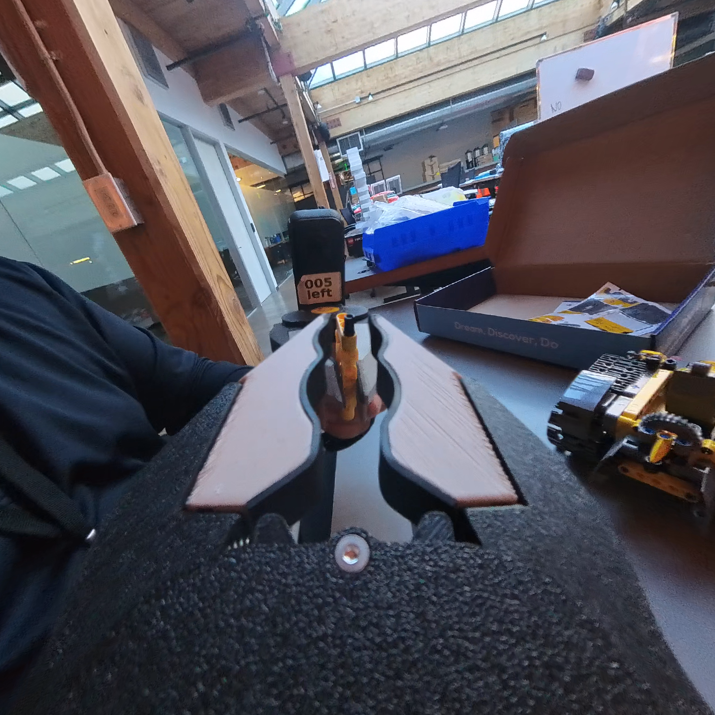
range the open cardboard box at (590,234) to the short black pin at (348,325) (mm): 569
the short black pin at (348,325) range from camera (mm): 145
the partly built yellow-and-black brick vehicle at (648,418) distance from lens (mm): 206
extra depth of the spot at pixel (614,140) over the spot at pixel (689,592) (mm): 312
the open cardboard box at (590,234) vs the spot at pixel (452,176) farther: spot at pixel (452,176)
